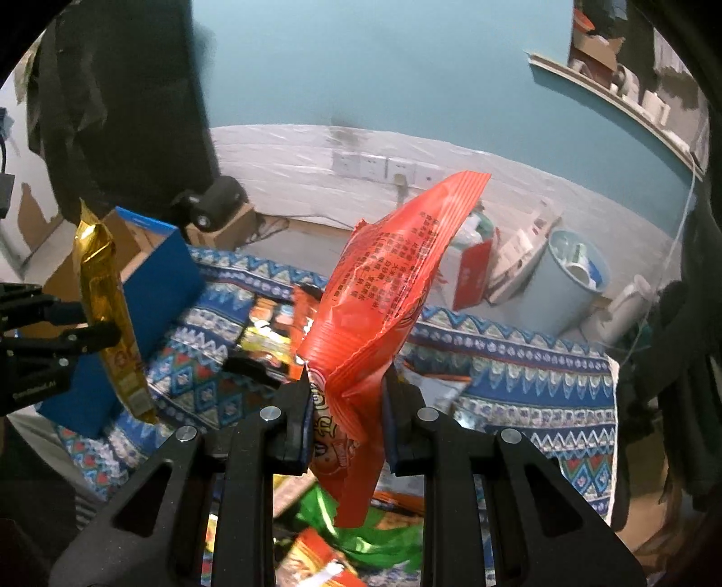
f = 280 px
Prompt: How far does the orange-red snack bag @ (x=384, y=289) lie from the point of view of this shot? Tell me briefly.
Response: The orange-red snack bag @ (x=384, y=289) is at a depth of 0.096 metres.

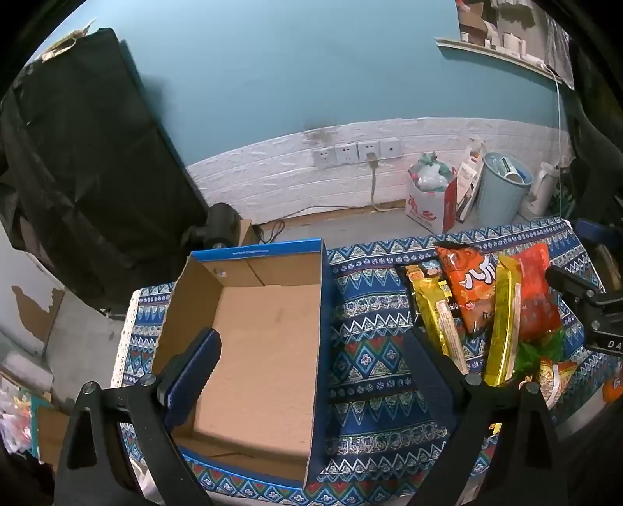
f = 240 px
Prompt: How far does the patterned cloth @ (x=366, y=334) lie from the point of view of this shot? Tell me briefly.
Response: The patterned cloth @ (x=366, y=334) is at a depth of 0.330 metres.

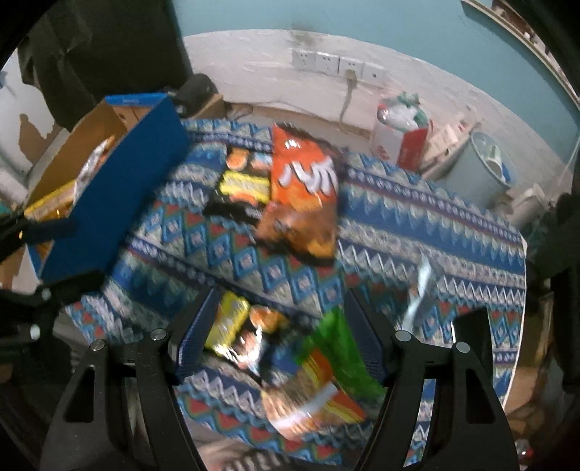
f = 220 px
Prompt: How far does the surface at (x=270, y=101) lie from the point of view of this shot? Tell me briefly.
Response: The surface at (x=270, y=101) is at a depth of 0.867 metres.

